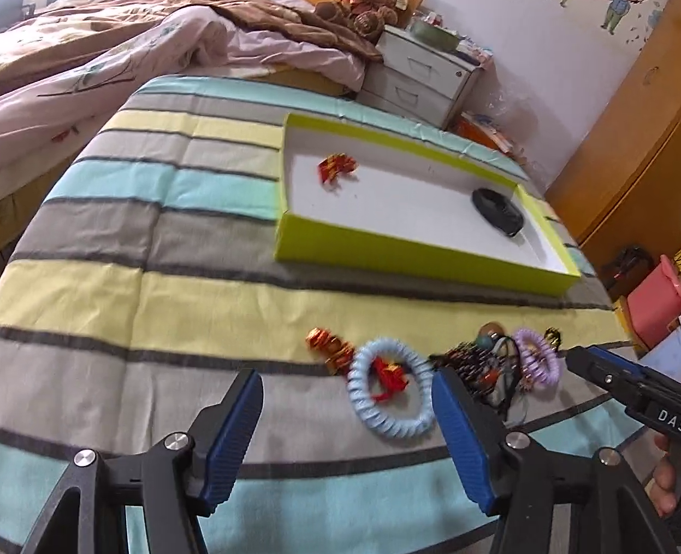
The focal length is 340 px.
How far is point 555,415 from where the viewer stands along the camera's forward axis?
0.616 ft

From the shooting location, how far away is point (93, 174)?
189 millimetres

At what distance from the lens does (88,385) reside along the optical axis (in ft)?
0.37

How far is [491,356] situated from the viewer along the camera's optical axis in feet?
0.60

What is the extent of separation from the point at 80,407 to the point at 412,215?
0.27m

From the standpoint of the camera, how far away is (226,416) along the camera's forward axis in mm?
86

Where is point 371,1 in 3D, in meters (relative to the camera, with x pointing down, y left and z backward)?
(-1.243, -0.126, -1.134)

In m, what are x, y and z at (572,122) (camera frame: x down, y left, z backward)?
(-0.789, -1.158, -1.259)

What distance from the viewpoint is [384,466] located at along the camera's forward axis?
0.14 meters

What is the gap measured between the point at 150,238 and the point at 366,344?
0.14m

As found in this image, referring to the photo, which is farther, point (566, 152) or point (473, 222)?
point (566, 152)

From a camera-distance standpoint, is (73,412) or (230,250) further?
(230,250)

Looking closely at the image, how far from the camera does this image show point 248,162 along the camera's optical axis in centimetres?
25.7

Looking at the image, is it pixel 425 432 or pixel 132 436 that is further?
pixel 425 432

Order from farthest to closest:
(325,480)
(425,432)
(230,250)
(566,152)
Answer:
1. (566,152)
2. (230,250)
3. (425,432)
4. (325,480)

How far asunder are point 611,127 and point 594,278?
46.37 inches

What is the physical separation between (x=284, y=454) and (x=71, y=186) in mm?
224

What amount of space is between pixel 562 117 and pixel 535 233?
4.937ft

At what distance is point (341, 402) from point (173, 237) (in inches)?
5.24

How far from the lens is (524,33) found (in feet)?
3.69

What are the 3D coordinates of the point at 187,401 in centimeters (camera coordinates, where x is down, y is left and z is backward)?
(5.4, 6.7, -12.9)

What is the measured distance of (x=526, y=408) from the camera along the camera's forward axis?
0.610ft

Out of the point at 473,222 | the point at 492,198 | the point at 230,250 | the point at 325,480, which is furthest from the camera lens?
the point at 492,198
